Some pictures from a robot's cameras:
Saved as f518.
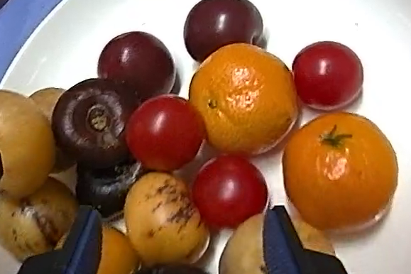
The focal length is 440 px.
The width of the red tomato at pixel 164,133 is 3.0cm.
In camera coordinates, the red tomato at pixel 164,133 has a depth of 16.6cm.
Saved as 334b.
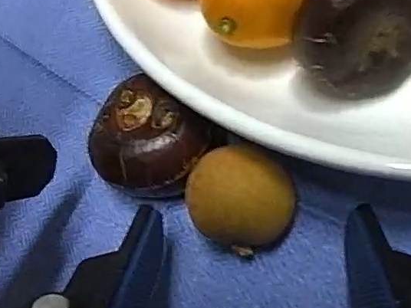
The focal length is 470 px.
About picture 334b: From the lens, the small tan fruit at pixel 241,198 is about 11.5cm away.
